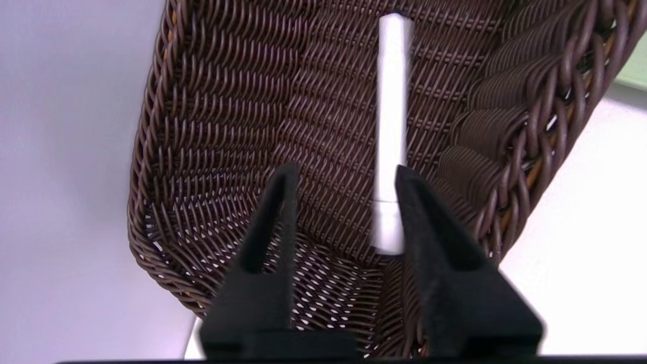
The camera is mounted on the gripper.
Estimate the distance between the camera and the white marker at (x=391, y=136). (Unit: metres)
From the lens, the white marker at (x=391, y=136) is about 0.218 meters away.
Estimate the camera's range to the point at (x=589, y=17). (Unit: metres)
The distance from the camera to the point at (x=589, y=17) comes out to 0.102 meters.
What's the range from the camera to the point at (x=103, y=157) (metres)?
The point at (x=103, y=157) sits 0.201 meters from the camera.
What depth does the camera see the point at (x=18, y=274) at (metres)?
From the lens, the point at (x=18, y=274) is about 0.193 meters away.
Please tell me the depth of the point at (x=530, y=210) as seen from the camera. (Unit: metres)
Seen from the camera, the point at (x=530, y=210) lies at a depth of 0.115 meters.
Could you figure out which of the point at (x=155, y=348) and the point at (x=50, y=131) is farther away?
Between the point at (x=155, y=348) and the point at (x=50, y=131), the one lying at greater depth is the point at (x=155, y=348).
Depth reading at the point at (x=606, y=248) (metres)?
The camera is separated from the point at (x=606, y=248) by 0.188 meters.
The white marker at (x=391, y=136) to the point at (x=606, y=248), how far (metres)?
The distance separating the white marker at (x=391, y=136) and the point at (x=606, y=248) is roughly 0.142 meters.
